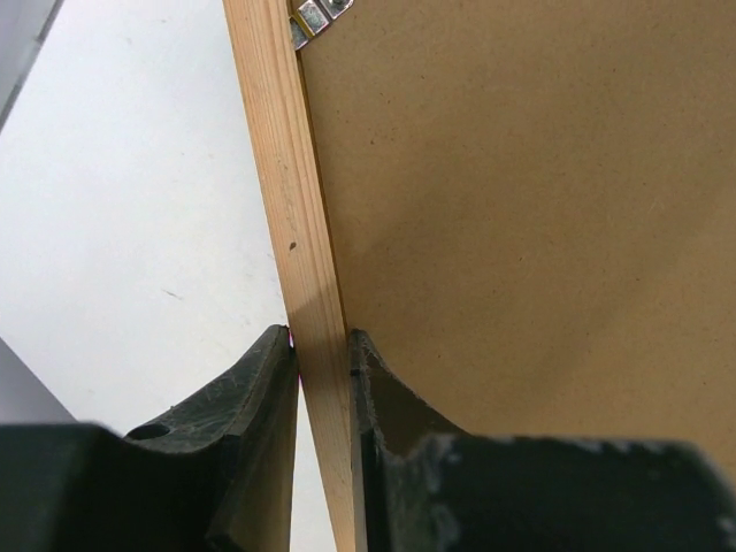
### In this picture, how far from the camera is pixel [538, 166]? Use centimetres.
15.5

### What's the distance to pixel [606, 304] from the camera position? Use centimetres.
17.4

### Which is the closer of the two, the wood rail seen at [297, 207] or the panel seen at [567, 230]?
wood rail

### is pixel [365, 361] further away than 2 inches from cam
Yes

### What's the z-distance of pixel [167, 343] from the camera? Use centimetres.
39.1

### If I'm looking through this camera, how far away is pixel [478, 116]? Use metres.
0.148

